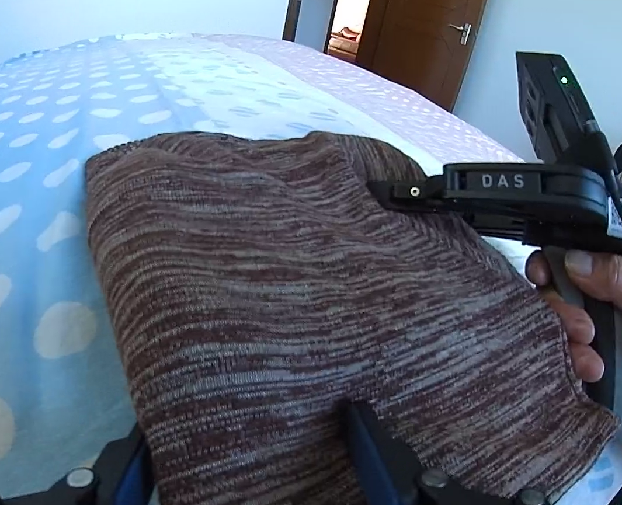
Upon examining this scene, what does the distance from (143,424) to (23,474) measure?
5.9cm

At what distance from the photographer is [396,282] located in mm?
146

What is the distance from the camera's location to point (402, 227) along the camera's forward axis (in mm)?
177

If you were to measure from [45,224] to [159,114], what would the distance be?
18.0cm

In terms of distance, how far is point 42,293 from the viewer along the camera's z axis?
0.432ft

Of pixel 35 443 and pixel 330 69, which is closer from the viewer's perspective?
pixel 35 443

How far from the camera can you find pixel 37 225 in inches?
6.55

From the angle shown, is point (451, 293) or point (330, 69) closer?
point (451, 293)

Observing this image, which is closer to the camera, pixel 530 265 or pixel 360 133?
pixel 530 265

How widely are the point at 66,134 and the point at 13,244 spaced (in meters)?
0.161

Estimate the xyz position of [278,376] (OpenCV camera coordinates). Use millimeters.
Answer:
(-9, 35, 97)

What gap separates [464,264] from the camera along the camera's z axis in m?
0.168

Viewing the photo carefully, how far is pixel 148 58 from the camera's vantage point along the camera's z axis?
545 mm

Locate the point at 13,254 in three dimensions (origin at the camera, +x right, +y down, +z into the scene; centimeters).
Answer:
(-16.1, -0.7, 14.6)

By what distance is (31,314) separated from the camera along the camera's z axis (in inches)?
4.79

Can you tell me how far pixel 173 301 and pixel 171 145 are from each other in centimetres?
13.0

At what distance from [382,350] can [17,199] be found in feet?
0.798

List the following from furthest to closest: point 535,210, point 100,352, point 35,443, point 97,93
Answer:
point 97,93 → point 535,210 → point 100,352 → point 35,443

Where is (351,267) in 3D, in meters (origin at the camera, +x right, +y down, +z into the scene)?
(0.016, 0.006, 0.145)

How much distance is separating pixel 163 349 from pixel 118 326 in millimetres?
23

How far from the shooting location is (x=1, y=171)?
0.679 feet

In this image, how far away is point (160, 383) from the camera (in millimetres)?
84

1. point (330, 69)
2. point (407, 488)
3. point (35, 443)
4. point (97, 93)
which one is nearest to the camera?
point (407, 488)
